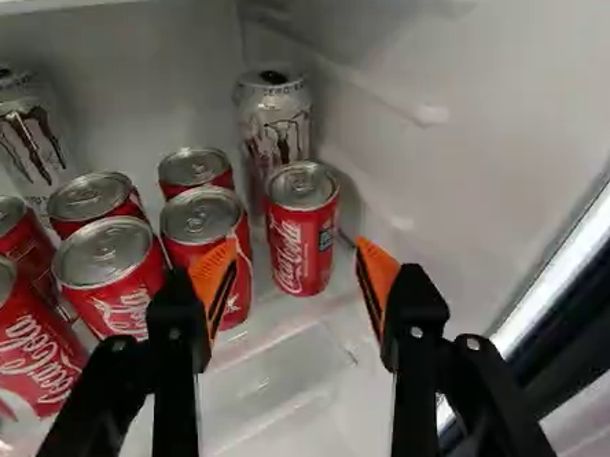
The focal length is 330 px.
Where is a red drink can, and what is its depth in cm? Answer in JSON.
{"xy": [187, 169], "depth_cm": 24.8}
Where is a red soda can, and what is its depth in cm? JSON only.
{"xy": [302, 187], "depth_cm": 23.1}
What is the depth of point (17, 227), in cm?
20.6
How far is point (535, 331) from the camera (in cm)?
18.8
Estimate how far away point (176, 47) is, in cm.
35.6
